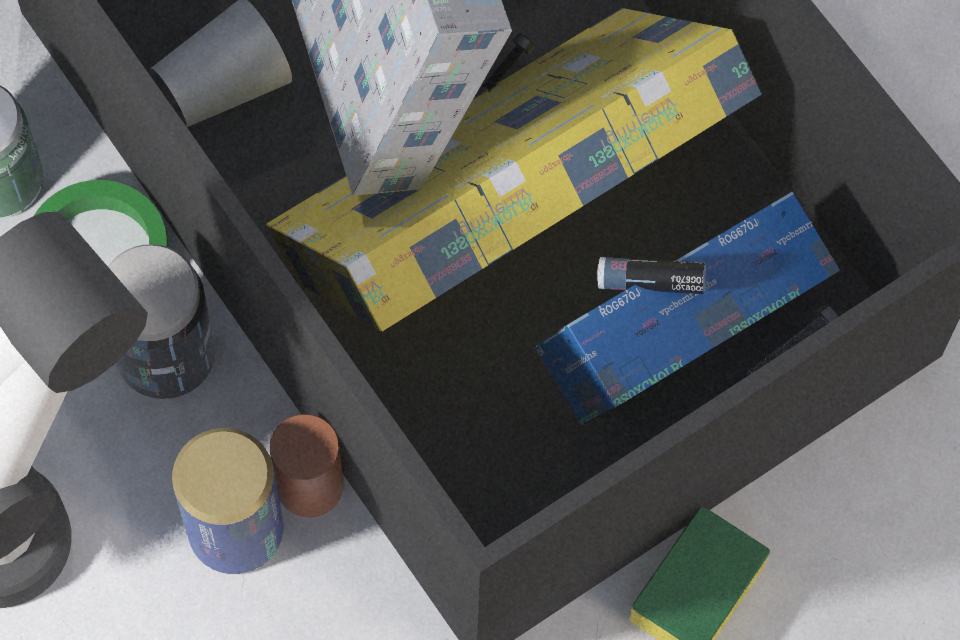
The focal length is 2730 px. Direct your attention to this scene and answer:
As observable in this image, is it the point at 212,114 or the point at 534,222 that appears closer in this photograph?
the point at 534,222

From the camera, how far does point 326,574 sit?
1.871 m

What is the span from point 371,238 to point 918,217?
0.362 metres

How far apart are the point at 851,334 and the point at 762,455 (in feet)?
0.532

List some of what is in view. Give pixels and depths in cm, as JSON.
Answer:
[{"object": "cylinder", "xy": [307, 465], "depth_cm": 181.3}]

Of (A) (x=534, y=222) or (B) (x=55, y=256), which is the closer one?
(B) (x=55, y=256)

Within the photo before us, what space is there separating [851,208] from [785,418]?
0.184 m

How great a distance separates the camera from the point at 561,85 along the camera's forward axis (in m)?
1.897

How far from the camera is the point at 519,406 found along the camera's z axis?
1.915m

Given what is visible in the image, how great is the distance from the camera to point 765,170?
1985 mm

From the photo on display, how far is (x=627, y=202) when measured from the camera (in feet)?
6.478

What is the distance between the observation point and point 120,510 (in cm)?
188.7

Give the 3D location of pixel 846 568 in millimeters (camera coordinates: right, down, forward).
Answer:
(252, 171, 1877)

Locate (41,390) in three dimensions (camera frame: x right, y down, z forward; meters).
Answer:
(-0.266, 0.043, 1.653)

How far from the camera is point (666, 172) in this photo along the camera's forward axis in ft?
6.508

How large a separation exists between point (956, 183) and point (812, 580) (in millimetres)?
306

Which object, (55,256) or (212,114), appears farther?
(212,114)

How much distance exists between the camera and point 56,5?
1866 millimetres
